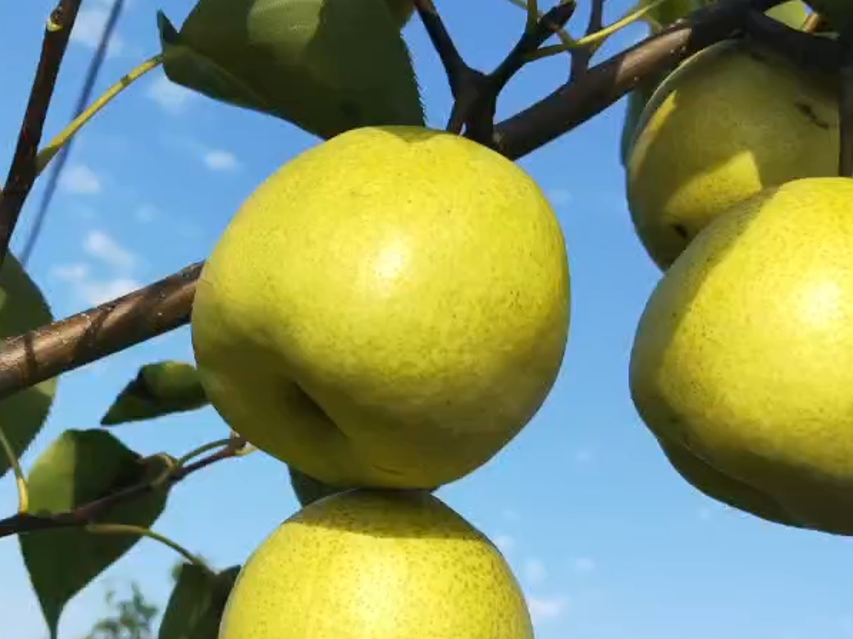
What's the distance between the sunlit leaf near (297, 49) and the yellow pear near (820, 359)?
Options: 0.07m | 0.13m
0.13m
